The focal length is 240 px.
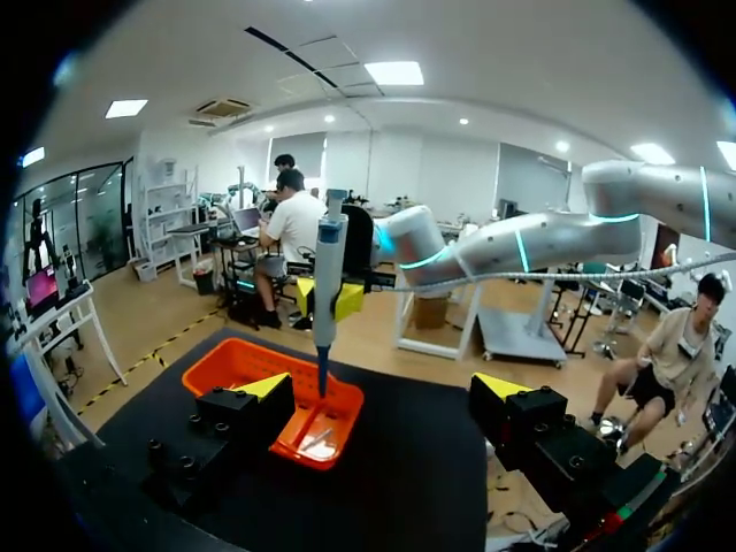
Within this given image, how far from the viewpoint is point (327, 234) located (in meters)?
0.189

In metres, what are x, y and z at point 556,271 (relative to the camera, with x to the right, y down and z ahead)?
(1.518, -0.132, 1.699)

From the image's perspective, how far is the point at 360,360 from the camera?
169.1cm

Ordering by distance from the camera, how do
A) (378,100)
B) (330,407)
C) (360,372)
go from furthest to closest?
(378,100)
(360,372)
(330,407)

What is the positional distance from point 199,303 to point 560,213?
296.3 cm

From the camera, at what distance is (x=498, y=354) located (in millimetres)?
1800

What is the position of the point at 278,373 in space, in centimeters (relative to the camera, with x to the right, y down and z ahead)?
(-18.8, 16.1, 41.1)

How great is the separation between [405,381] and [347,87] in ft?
11.607

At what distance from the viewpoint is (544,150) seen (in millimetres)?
3419

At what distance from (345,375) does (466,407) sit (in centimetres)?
25.8

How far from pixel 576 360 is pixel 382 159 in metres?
4.642

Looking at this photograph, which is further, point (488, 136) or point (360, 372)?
point (488, 136)

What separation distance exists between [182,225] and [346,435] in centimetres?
507.6

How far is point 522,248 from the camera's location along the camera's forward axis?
0.340 metres

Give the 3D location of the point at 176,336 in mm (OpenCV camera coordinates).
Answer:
(-1795, 434, 1580)

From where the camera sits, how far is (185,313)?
1.937 metres

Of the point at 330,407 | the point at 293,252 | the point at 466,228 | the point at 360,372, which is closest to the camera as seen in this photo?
the point at 330,407

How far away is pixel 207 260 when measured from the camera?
92.88 inches

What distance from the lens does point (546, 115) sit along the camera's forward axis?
2.097 metres

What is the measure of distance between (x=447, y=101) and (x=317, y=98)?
6.266ft

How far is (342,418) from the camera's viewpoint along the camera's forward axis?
0.385 metres

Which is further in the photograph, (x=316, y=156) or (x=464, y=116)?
(x=316, y=156)

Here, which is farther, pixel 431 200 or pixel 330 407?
pixel 431 200
